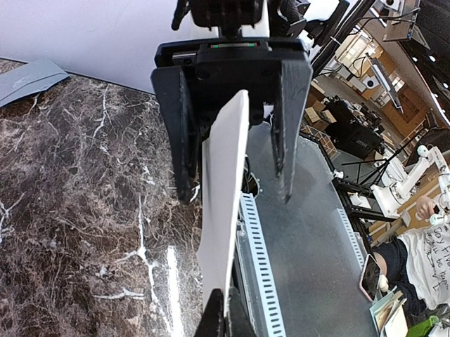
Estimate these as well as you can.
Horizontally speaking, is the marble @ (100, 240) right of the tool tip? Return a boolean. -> false
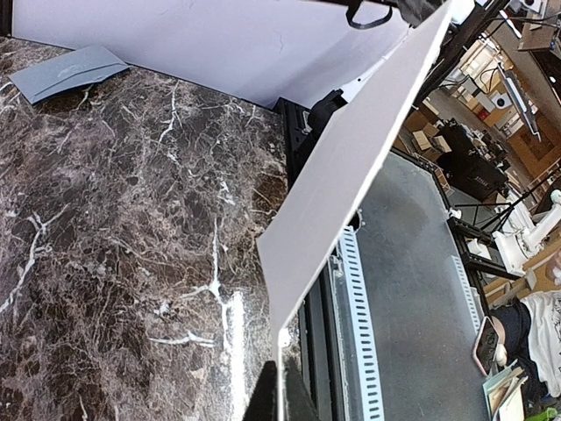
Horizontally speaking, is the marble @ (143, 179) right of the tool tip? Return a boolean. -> false
